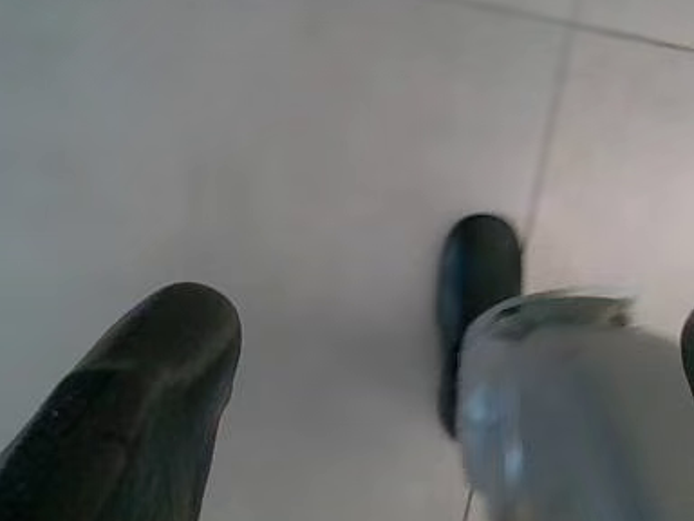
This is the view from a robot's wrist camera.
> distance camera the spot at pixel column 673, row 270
roughly 23.0 inches
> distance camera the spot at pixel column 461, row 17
roughly 23.1 inches
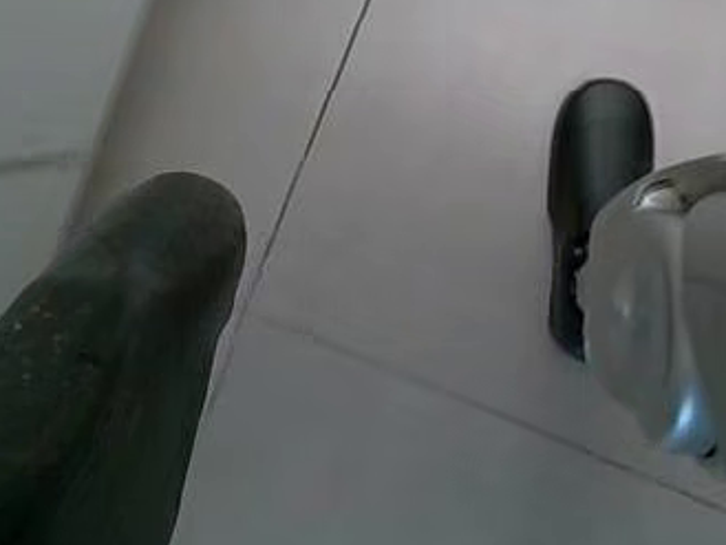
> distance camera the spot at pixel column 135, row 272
roughly 3.2 inches
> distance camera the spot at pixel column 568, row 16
roughly 23.3 inches
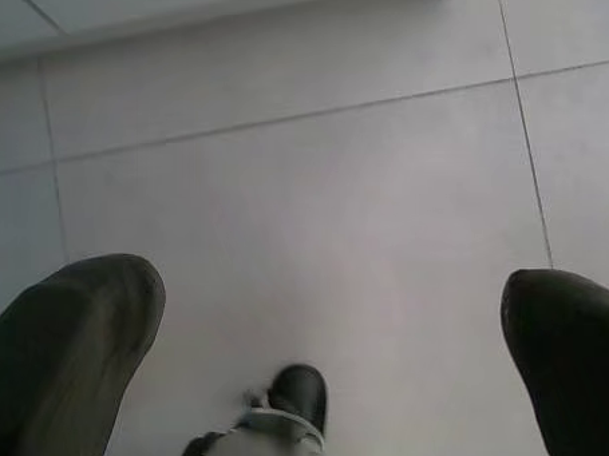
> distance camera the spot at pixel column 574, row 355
roughly 3.1 inches
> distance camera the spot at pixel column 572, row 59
roughly 26.0 inches
